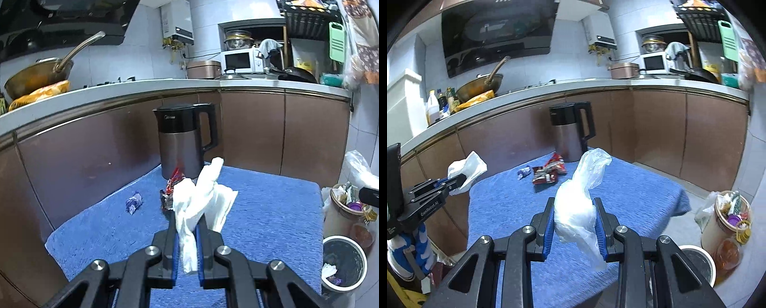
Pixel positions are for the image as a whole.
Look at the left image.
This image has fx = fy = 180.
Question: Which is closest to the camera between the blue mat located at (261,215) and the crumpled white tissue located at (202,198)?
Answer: The crumpled white tissue

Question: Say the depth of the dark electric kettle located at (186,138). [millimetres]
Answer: Around 541 millimetres

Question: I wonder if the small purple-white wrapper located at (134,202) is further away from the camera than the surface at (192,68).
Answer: No

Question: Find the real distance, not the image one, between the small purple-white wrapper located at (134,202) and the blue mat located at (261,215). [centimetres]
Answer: Around 32.5 centimetres

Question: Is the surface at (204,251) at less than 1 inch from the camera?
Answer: No

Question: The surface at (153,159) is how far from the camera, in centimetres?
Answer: Around 68.8 centimetres

